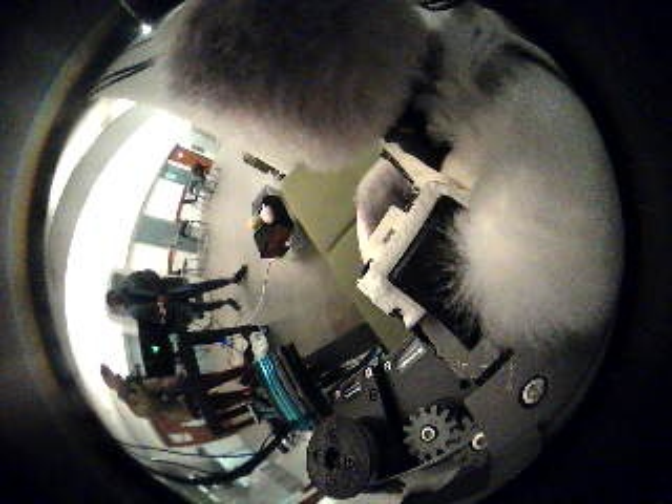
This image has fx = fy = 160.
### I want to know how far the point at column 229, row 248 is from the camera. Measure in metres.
2.387 metres.

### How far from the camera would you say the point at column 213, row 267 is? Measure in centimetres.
Estimated at 281.8 centimetres.

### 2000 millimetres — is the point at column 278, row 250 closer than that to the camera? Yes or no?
Yes

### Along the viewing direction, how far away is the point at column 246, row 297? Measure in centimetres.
The depth is 178.3 centimetres.

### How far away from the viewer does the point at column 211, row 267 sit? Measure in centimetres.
Estimated at 290.9 centimetres.

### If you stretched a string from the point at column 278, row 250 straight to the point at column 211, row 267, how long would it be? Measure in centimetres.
About 283.9 centimetres, straight-line.

